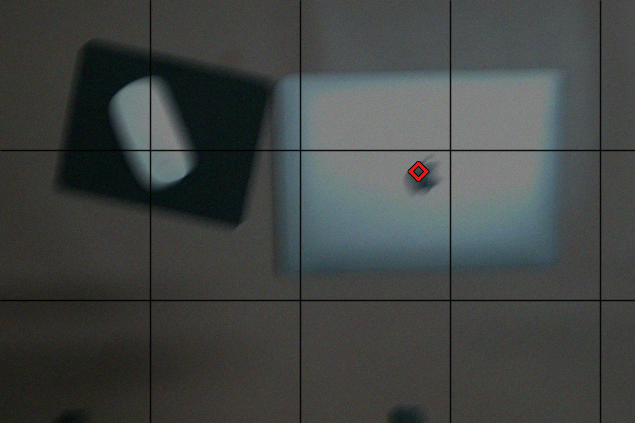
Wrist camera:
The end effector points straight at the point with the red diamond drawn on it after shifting 16 cm to the right and 9 cm up.
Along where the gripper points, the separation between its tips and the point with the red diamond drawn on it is 39 cm.
